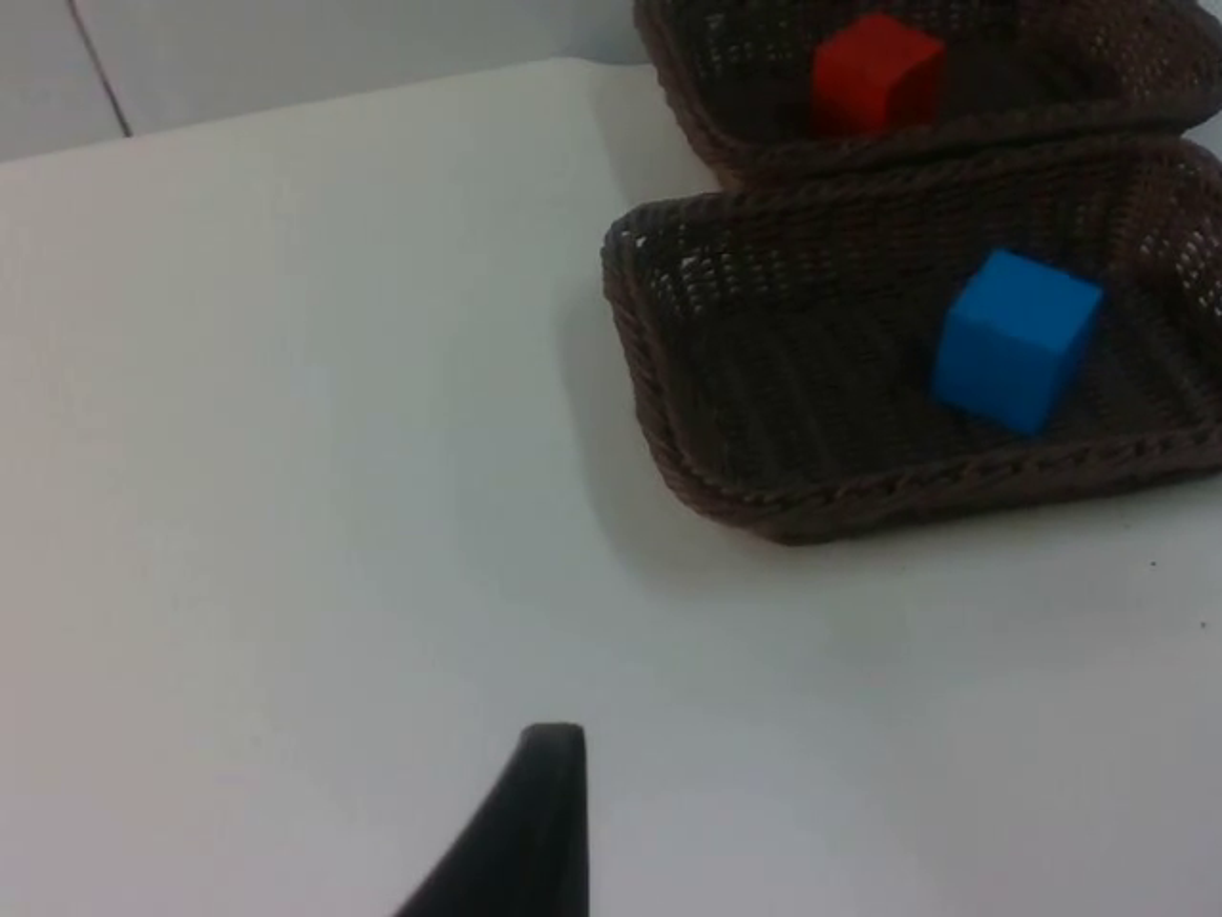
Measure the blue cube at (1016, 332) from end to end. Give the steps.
Actual size ≈ 6.7 cm
Endpoints: (983, 416), (1043, 267)
Apparent size = sqrt((1043 - 983)^2 + (416 - 267)^2) = 161 px
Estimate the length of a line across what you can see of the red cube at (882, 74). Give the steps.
Actual size ≈ 6.7 cm
Endpoints: (814, 74), (942, 74)
Apparent size = 942 - 814 = 128 px
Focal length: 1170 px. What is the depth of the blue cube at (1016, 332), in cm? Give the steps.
Distance from the camera = focal length * actual size / apparent size = 1170 * 6.7 / 161 = 48.7 cm
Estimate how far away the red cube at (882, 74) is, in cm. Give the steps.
Distance from the camera = focal length * actual size / apparent size = 1170 * 6.7 / 128 = 61.2 cm
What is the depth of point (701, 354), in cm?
55.3
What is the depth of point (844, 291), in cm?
57.3
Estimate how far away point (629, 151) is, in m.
0.685
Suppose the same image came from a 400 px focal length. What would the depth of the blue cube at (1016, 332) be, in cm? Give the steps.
Distance from the camera = focal length * actual size / apparent size = 400 * 6.7 / 161 = 16.6 cm
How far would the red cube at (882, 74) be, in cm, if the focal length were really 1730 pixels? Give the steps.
Distance from the camera = focal length * actual size / apparent size = 1730 * 6.7 / 128 = 90.6 cm
